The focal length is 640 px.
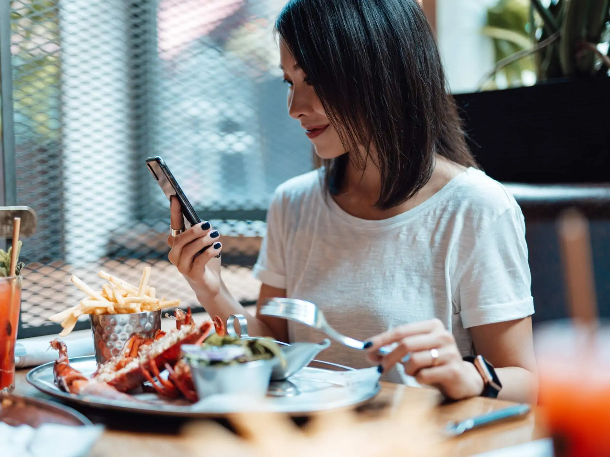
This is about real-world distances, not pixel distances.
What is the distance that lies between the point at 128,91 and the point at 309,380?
1.00m

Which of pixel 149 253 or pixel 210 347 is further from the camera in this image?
pixel 149 253

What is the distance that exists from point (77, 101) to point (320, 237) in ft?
2.11

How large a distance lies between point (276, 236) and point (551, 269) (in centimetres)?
63

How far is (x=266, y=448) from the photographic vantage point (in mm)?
647

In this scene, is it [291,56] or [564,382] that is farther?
[291,56]

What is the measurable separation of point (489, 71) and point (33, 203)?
5.36 feet

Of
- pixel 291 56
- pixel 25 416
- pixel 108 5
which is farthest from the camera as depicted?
pixel 108 5

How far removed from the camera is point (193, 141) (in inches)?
68.7

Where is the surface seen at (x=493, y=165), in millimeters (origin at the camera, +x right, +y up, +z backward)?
(527, 175, -1804)

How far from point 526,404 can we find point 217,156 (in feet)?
4.03

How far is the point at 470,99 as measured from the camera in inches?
72.3

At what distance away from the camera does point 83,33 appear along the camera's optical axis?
58.6 inches

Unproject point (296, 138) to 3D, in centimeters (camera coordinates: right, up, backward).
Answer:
(-3, 28, -201)

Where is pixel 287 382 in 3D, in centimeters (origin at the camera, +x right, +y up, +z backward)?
(-2, -20, -84)

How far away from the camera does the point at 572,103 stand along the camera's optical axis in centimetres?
163

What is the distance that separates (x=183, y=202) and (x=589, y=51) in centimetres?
122

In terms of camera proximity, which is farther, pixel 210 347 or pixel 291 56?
pixel 291 56

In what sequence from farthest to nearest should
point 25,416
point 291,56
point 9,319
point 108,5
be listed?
point 108,5 > point 291,56 > point 9,319 > point 25,416

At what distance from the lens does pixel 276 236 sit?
1.54 m

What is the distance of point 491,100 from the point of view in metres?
1.78

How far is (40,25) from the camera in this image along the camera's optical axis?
4.65 ft

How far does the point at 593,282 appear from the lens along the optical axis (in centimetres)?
136
